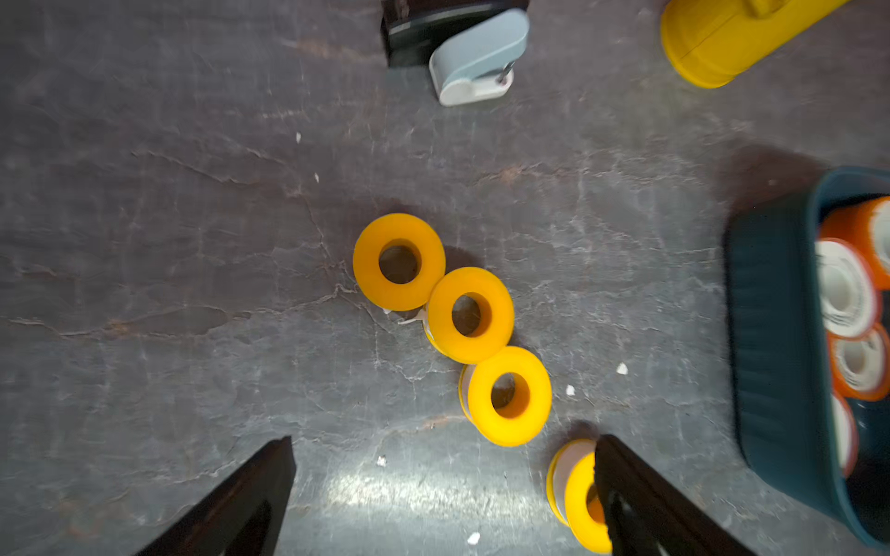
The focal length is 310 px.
Which way should the teal storage box at [777, 332] slide to get closer to the centre of the photo, right or left?
left
If this photo were flipped horizontally, which side would the teal storage box at [777, 332] be on, right or left?
left
If a printed copy of the photo were rotated by 180 degrees once, where would the yellow pen bucket at [718, 35] be, right or left?
left
Which side of the image is free of the yellow pen bucket at [718, 35], right or left?
left
